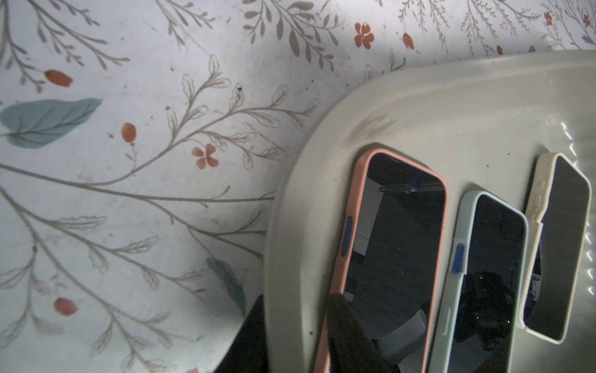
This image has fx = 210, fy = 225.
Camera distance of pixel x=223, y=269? Depth: 10.5 centimeters.
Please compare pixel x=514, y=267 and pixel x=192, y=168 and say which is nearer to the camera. That would be pixel x=192, y=168.
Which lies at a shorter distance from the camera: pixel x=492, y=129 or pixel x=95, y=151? Pixel x=95, y=151 is closer to the camera.
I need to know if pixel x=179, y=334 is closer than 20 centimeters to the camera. Yes.
